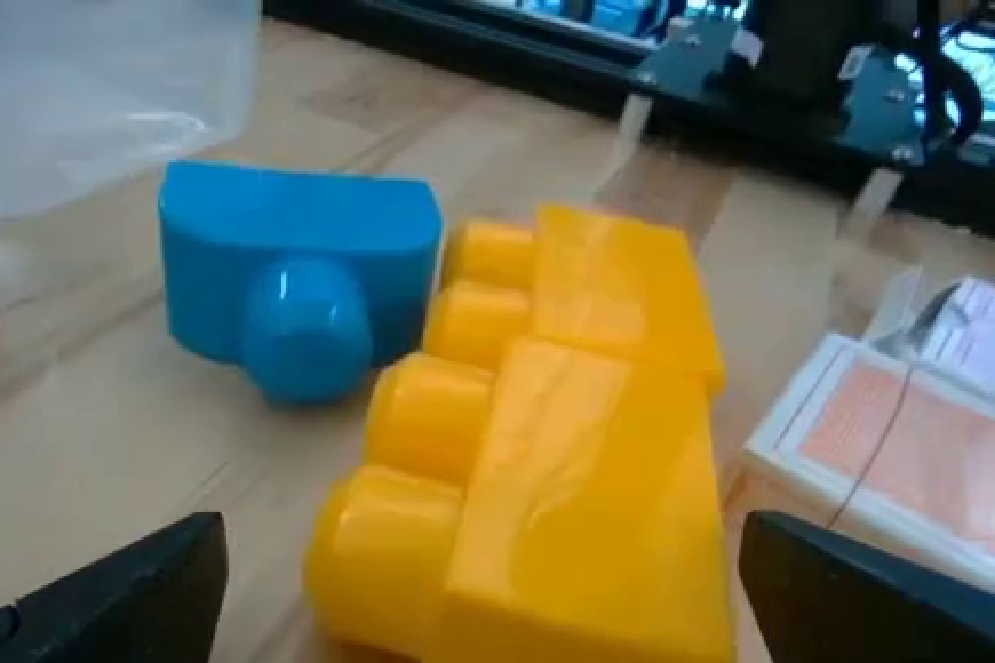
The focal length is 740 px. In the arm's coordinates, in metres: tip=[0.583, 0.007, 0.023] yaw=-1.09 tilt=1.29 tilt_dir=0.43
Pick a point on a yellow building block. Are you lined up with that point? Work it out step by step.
Yellow building block: at (518, 561)
Spot straight below the gripper: (496, 547)
Gap right in the image ≈ 0.000 m
Gap up in the image ≈ -0.009 m
Image right, in the arm's axes = (cos(yaw), sin(yaw)) = (cos(-1.09), sin(-1.09)) = (0.462, -0.887)
Image up, in the arm's axes = (-sin(yaw), cos(yaw)) = (0.887, 0.462)
Move = gap right × image right + gap up × image up = 0.000 × (0.462, -0.887) + (-0.009) × (0.887, 0.462) = (-0.008, -0.004) m
Target = tip + move = (0.583, 0.007) + (-0.008, -0.004) = (0.575, 0.003) m
Distance to move = √((-0.008)² + (-0.004)²) = 0.009 m
Lined up (within 0.02 m)? 0.009 < 0.02, so yes
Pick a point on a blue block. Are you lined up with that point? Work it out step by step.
Blue block: at (298, 248)
Spot straight below the gripper: (496, 547)
Gap right in the image ≈ -0.039 m
Gap up in the image ≈ 0.068 m
Image right, in the arm's axes = (cos(yaw), sin(yaw)) = (cos(-1.09), sin(-1.09)) = (0.462, -0.887)
Image up, in the arm's axes = (-sin(yaw), cos(yaw)) = (0.887, 0.462)
Move = gap right × image right + gap up × image up = -0.039 × (0.462, -0.887) + 0.068 × (0.887, 0.462) = (0.042, 0.066) m
Target = tip + move = (0.583, 0.007) + (0.042, 0.066) = (0.625, 0.073) m
Distance to move = √(0.042² + 0.066²) = 0.078 m
Lined up (within 0.02 m)? 0.078 ≥ 0.02, so no
